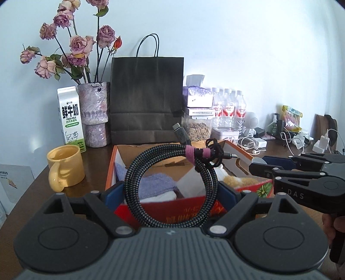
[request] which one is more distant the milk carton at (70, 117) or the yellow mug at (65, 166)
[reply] milk carton
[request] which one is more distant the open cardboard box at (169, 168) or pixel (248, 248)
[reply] open cardboard box at (169, 168)
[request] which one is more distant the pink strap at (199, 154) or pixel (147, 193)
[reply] pixel (147, 193)
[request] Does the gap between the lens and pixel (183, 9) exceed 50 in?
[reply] No.
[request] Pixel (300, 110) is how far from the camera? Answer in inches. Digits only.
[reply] 30.9
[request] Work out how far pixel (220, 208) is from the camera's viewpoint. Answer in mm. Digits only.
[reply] 258
